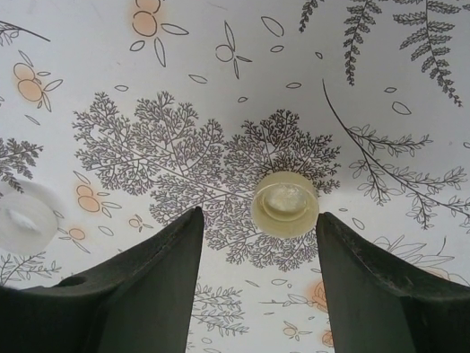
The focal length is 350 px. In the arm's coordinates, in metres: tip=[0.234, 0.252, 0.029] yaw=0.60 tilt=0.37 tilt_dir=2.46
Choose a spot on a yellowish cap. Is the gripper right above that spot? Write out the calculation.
Yellowish cap: pixel (285, 205)
Going straight down, the gripper lands at: (262, 198)
Gap right in the picture: about 0.011 m
Gap up in the picture: about -0.002 m
Picture right, in the arm's axes = (cos(yaw), sin(yaw)) = (cos(0.60), sin(0.60)) = (0.825, 0.565)
Picture up, in the arm's axes = (-sin(yaw), cos(yaw)) = (-0.565, 0.825)
Move = gap right * picture right + gap up * picture up = 0.011 * (0.825, 0.565) + (-0.002) * (-0.565, 0.825) = (0.010, 0.005) m
Goal = tip + move = (0.234, 0.252) + (0.010, 0.005) = (0.244, 0.257) m
Distance to move = sqrt(0.010^2 + 0.005^2) = 0.011 m
Lined up (within 0.02 m)? 0.011 < 0.02, so yes
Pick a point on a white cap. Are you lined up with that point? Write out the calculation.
White cap: pixel (19, 223)
Going straight down, the gripper lands at: (262, 198)
Gap right in the picture: about -0.122 m
Gap up in the picture: about -0.019 m
Picture right, in the arm's axes = (cos(yaw), sin(yaw)) = (cos(0.60), sin(0.60)) = (0.825, 0.565)
Picture up, in the arm's axes = (-sin(yaw), cos(yaw)) = (-0.565, 0.825)
Move = gap right * picture right + gap up * picture up = -0.122 * (0.825, 0.565) + (-0.019) * (-0.565, 0.825) = (-0.090, -0.085) m
Goal = tip + move = (0.234, 0.252) + (-0.090, -0.085) = (0.144, 0.167) m
Distance to move = sqrt((-0.090)^2 + (-0.085)^2) = 0.124 m
Lined up (within 0.02 m)? 0.124 >= 0.02, so no
